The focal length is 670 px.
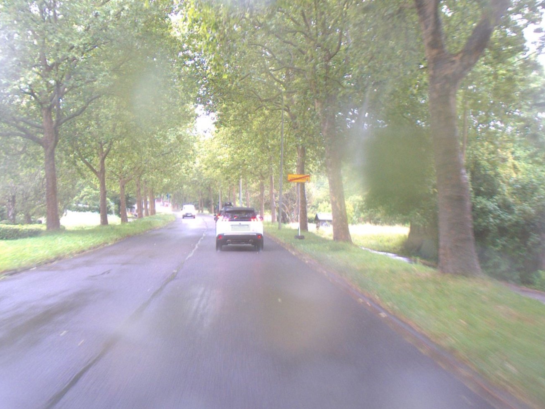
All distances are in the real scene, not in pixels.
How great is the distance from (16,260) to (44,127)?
758 inches

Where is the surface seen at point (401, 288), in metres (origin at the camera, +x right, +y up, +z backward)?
(2.27, -1.40, -11.84)

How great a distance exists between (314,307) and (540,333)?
382cm

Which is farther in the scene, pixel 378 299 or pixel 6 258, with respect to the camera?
pixel 6 258

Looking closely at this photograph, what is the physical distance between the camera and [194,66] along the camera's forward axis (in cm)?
3280

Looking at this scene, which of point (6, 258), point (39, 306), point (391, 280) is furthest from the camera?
point (6, 258)

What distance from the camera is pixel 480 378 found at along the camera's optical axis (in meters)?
6.20

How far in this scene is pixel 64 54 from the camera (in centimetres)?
2767

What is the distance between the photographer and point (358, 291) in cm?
1259

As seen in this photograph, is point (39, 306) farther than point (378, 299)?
No

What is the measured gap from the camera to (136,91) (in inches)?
1461

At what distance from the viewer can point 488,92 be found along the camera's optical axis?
1894 cm

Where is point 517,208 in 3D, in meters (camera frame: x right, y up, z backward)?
(8.75, -0.14, -24.09)

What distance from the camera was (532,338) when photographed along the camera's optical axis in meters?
7.31

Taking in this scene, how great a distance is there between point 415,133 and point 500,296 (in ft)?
49.6

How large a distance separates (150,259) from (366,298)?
9829 millimetres

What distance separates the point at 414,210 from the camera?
121ft

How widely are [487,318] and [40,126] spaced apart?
3076cm

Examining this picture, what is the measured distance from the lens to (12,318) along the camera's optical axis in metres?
9.22

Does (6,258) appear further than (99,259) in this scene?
No

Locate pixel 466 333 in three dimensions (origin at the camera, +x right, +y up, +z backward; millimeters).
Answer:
(2174, -1376, -7531)

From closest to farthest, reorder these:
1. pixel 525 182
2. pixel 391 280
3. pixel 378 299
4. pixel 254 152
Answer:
pixel 378 299
pixel 391 280
pixel 525 182
pixel 254 152

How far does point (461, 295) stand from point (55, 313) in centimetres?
630
